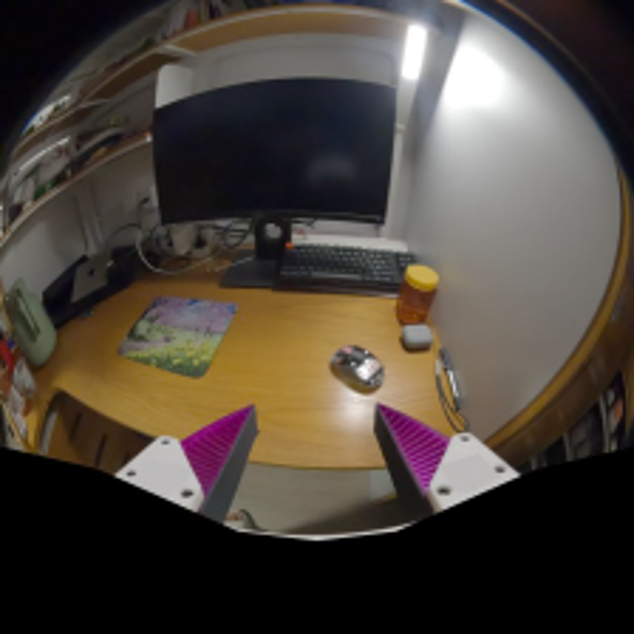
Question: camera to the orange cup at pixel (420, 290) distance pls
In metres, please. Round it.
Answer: 0.48

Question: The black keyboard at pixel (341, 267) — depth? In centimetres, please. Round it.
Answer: 60

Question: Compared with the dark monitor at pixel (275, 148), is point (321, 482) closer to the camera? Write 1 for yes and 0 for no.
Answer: 0

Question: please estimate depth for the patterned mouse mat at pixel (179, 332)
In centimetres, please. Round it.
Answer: 49

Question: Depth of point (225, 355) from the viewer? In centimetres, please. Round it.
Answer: 46

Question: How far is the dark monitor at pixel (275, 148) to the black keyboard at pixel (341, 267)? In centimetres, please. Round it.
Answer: 32

